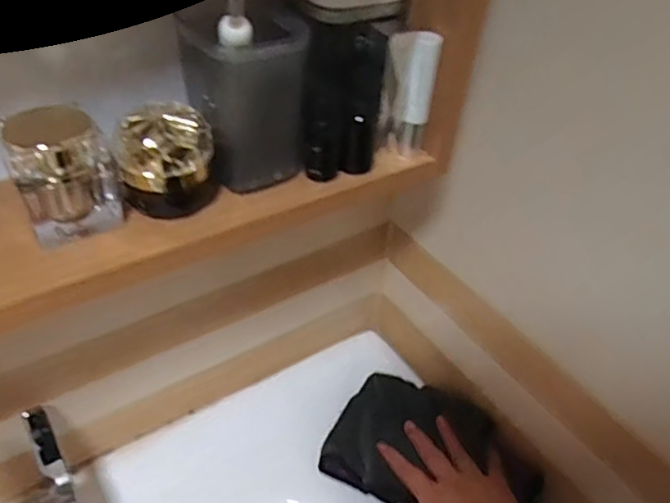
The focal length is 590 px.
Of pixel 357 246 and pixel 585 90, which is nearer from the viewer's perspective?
pixel 585 90

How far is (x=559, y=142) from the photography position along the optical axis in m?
0.428

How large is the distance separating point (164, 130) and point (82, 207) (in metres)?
0.059

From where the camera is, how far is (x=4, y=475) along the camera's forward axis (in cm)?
50.4

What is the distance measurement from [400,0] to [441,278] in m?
0.287

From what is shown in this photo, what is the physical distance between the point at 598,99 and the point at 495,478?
342 millimetres

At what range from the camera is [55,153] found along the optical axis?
10.96 inches

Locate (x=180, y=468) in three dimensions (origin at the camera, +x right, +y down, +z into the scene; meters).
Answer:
(-0.147, 0.206, 0.558)

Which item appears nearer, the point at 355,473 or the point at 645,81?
the point at 645,81

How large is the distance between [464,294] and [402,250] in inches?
3.34

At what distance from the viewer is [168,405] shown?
58.6 cm

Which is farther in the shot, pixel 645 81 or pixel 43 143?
pixel 645 81

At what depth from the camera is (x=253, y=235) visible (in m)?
0.583

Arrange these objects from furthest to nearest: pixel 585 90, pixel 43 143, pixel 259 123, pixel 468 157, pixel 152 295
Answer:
pixel 152 295
pixel 468 157
pixel 585 90
pixel 259 123
pixel 43 143

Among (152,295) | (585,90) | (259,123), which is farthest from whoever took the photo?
(152,295)

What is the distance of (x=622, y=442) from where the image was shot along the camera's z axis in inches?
17.34

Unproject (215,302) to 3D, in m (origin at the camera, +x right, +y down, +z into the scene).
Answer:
(-0.121, 0.052, 0.592)

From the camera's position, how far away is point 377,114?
0.357 meters

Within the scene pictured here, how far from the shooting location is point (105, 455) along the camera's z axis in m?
0.554

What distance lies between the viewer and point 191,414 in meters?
0.593

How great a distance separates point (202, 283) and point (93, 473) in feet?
0.660

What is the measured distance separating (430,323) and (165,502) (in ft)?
1.008

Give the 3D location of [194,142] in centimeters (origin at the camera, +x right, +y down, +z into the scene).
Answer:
(-7.2, -5.6, 29.9)
